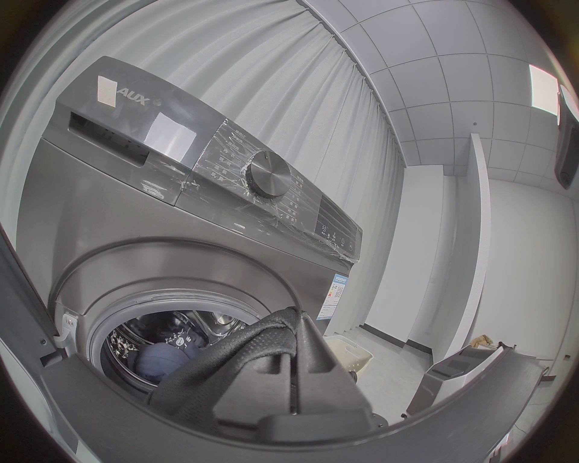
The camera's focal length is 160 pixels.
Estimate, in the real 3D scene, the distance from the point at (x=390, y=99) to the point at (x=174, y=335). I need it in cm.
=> Roughly 296.4 centimeters
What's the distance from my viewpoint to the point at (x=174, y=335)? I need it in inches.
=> Roughly 15.5 inches
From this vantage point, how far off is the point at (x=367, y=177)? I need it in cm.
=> Roughly 138.7 centimeters
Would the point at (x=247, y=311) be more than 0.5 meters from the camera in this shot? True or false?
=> False
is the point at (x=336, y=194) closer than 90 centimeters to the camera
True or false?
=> False
